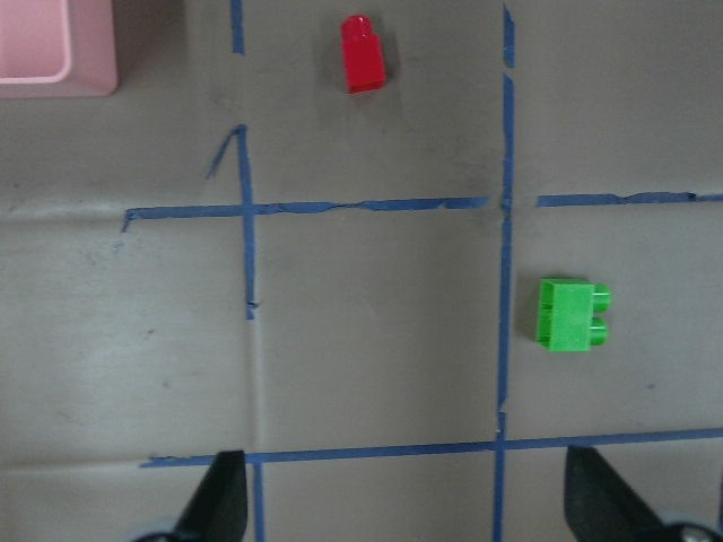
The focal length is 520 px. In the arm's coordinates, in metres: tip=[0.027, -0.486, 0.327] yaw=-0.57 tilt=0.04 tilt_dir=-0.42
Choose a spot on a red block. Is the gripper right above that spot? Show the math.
Red block: pixel (365, 73)
Going straight down, the gripper lands at: (363, 302)
Offset right in the image: about 0.004 m
Offset up in the image: about 0.198 m
Image right, in the arm's axes = (cos(yaw), sin(yaw)) = (cos(-0.57), sin(-0.57)) = (0.842, -0.540)
Image up, in the arm's axes = (-sin(yaw), cos(yaw)) = (0.540, 0.842)
Move = offset right * image right + offset up * image up = 0.004 * (0.842, -0.540) + 0.198 * (0.540, 0.842) = (0.110, 0.165) m
Goal = tip + move = (0.027, -0.486) + (0.110, 0.165) = (0.137, -0.321) m
Length of the move = sqrt(0.110^2 + 0.165^2) = 0.198 m
Lined up (within 0.02 m)? 0.198 >= 0.02, so no
